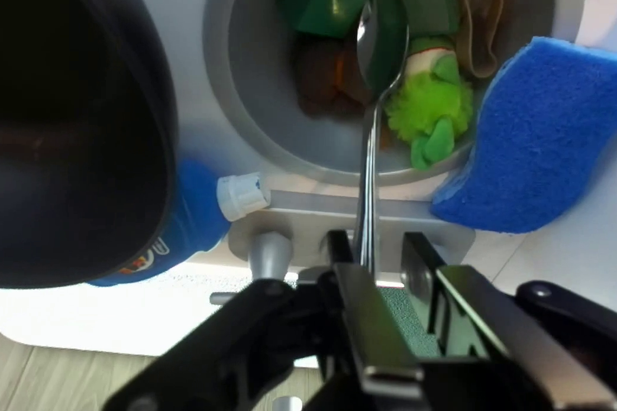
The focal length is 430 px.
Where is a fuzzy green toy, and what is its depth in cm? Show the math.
Location: (429, 108)
Opposite edges: (411, 156), (453, 49)
Size in pixels = √((453 - 411)² + (156 - 49)²) = 115 px
Real size ≈ 5.9 cm
Depth = focal length × real size / size in pixels = 430 × 5.9 / 115 = 22.1 cm
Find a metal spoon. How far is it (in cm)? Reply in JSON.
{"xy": [384, 27], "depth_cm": 22.3}
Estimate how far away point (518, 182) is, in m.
0.23
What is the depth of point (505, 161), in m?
0.22
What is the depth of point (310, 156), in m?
0.25
